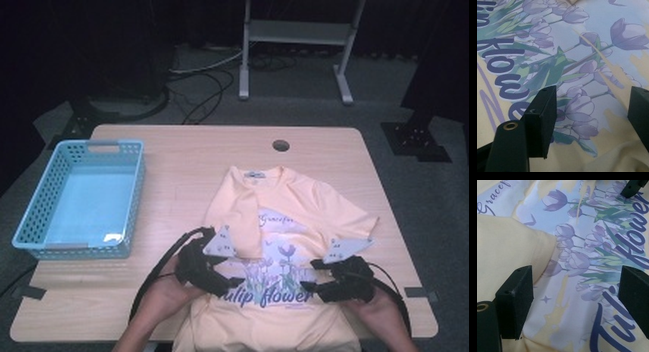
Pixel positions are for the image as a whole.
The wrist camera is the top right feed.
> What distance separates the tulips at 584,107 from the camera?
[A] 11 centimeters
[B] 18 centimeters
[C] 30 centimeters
A
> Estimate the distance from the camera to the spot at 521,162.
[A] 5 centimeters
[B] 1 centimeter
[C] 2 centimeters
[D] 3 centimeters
A
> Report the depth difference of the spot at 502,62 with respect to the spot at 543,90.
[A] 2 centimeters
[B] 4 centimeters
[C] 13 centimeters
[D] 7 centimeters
B
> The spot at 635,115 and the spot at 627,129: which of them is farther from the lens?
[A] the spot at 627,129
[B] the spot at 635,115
A
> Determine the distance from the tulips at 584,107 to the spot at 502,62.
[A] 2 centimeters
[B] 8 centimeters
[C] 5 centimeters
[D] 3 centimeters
B
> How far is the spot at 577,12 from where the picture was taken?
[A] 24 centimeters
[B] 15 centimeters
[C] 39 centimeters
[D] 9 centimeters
B
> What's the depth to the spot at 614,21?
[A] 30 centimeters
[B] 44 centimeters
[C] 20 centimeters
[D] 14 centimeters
D
